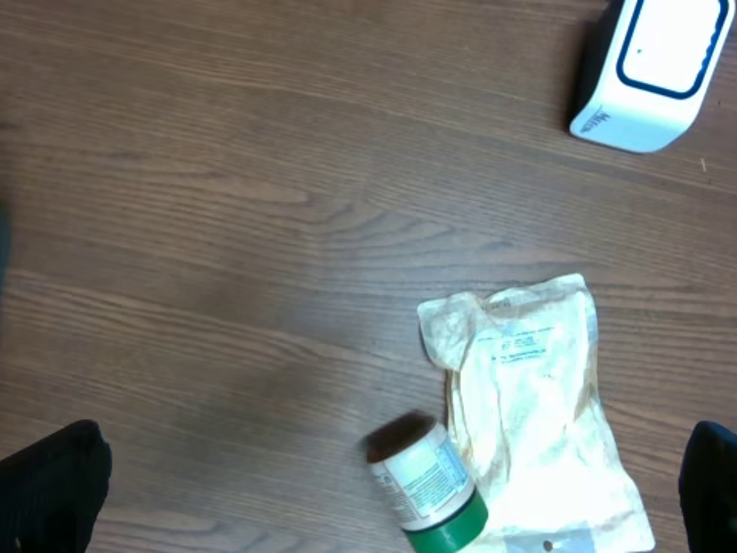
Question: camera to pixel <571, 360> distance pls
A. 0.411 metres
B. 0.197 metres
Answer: A. 0.411 metres

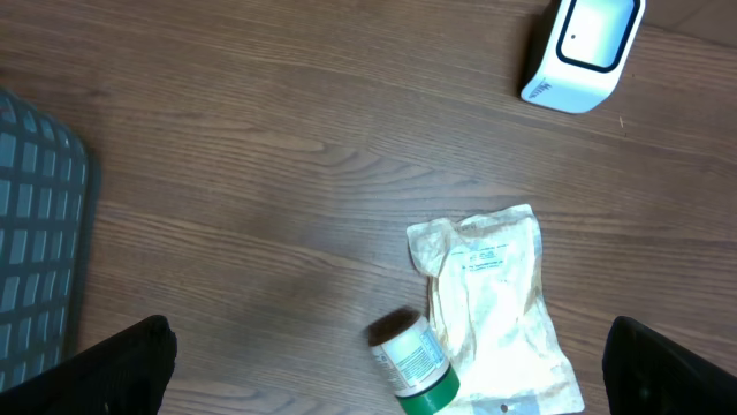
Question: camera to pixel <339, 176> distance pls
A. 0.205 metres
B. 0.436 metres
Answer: B. 0.436 metres

